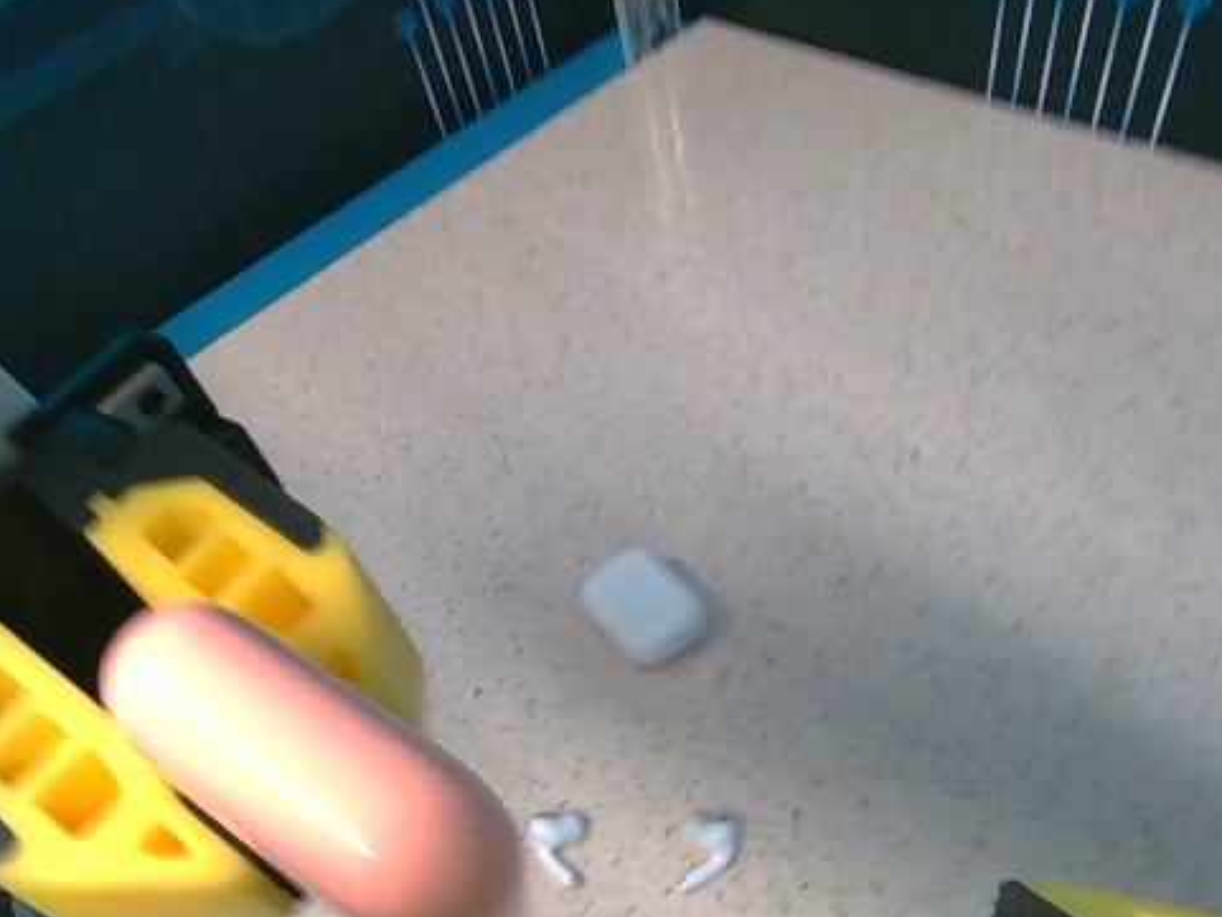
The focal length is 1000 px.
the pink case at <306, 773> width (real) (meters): 0.022
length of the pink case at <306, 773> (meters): 0.056
